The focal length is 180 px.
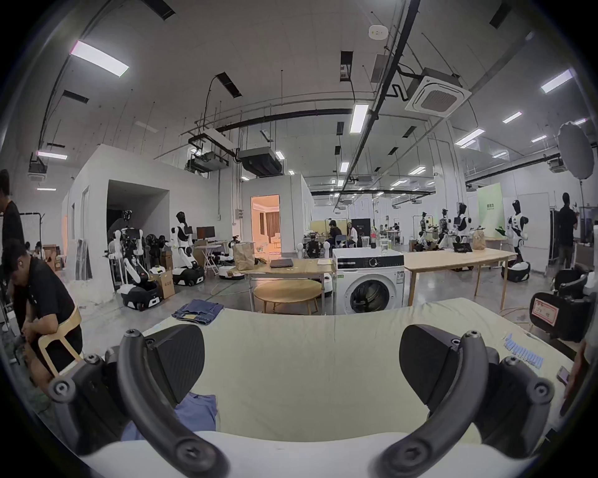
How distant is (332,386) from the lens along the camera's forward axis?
44.2cm

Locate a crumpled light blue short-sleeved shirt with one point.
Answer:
(198, 413)

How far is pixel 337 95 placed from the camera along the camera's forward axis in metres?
3.39

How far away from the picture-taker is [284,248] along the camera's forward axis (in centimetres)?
644.1

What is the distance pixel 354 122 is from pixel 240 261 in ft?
12.29

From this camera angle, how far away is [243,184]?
20.780 ft

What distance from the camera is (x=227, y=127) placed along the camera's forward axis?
3.51 m

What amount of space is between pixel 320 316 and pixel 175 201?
5020 millimetres

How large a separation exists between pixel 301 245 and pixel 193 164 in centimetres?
465.3

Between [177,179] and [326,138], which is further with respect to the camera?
[326,138]

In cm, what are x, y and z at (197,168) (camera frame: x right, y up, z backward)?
(-341.0, 240.2, -502.8)

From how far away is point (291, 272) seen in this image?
4.841ft

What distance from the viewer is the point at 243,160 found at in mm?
4969

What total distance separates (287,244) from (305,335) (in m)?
5.67

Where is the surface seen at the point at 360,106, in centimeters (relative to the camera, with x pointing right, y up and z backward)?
(117.5, 256.1, -266.6)

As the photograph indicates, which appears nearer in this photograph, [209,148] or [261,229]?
[209,148]

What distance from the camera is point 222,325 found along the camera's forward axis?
84.3cm

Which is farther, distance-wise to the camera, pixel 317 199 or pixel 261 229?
pixel 317 199
